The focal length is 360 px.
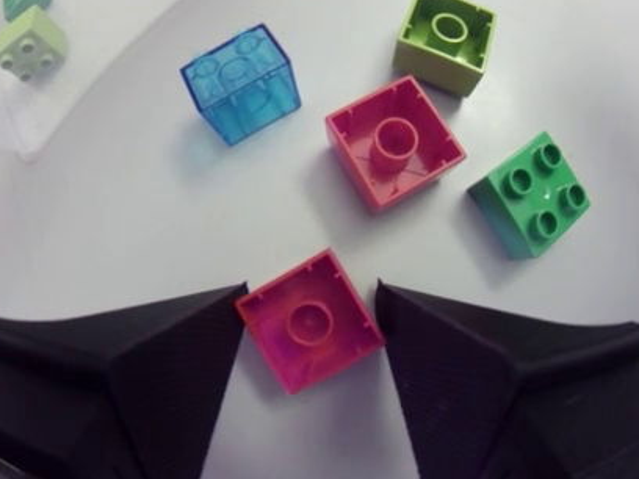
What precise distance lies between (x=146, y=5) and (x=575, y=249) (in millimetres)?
226

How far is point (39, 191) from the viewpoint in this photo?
131 millimetres

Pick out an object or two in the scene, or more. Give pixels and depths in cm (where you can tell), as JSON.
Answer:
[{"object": "pale green brick", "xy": [30, 47], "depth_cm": 10.9}, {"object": "lime brick", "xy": [447, 38], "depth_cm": 10.2}, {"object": "clear blue brick", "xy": [240, 82]}, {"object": "red brick", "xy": [392, 143], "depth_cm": 10.7}, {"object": "magenta brick", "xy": [307, 320], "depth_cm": 9.6}]

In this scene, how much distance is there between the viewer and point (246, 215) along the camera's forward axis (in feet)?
0.41

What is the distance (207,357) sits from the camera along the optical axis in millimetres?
77

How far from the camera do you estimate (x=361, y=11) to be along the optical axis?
12.7 centimetres

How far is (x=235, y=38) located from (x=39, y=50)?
0.12 meters

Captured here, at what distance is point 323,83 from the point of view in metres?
0.12

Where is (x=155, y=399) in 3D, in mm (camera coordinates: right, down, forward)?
(-28, 29, 53)

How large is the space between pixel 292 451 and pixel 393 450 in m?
0.04

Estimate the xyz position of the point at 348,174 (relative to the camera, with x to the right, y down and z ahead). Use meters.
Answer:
(0.010, -0.023, 0.122)

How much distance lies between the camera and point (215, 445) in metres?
0.12

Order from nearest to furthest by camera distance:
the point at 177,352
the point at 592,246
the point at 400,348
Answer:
the point at 177,352
the point at 400,348
the point at 592,246

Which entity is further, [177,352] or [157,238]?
[157,238]

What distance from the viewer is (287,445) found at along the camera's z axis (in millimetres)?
116

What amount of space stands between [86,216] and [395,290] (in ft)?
0.41

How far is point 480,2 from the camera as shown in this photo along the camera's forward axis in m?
0.12

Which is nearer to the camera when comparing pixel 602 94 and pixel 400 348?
pixel 400 348
